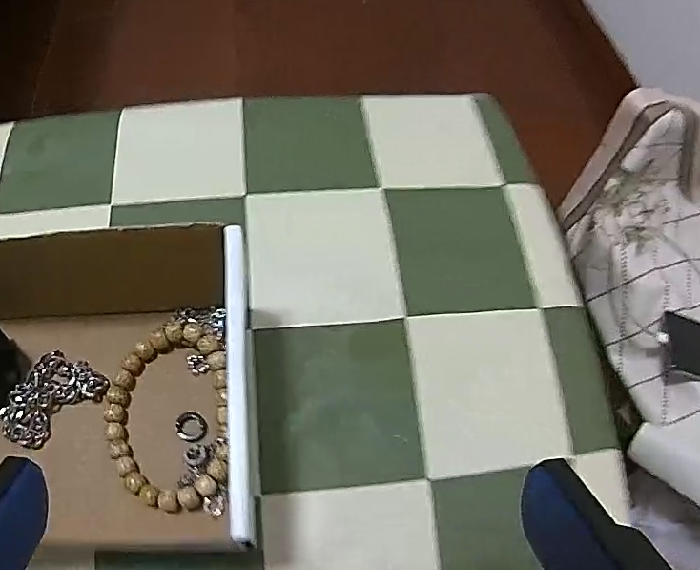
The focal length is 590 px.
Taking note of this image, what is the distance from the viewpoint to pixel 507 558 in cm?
24.5

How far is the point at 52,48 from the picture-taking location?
38.95 inches

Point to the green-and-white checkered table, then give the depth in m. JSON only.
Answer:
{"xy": [335, 337], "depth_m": 0.287}

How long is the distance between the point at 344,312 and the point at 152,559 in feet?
0.492

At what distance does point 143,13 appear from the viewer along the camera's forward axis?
1.055 m

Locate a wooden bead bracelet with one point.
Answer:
(134, 413)

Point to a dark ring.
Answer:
(189, 425)

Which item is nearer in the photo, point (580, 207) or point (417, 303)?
point (417, 303)

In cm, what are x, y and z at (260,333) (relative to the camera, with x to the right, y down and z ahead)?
(-4.3, 2.4, 28.4)

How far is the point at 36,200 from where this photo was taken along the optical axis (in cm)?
30.5

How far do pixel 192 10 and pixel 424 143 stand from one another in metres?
0.929

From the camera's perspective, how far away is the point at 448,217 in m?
0.329

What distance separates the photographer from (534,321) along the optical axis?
0.998 feet

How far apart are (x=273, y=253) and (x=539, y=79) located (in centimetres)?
97.0

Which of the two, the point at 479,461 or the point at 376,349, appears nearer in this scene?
the point at 479,461

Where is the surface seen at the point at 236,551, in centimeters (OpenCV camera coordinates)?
(-4.7, 11.6, 23.4)

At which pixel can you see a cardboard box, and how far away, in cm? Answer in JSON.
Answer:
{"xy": [44, 261], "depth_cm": 22.9}

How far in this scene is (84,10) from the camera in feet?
3.452

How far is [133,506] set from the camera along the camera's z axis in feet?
0.774

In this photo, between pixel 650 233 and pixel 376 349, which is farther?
pixel 650 233

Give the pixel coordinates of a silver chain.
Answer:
(49, 399)

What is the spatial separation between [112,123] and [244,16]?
85.4 centimetres
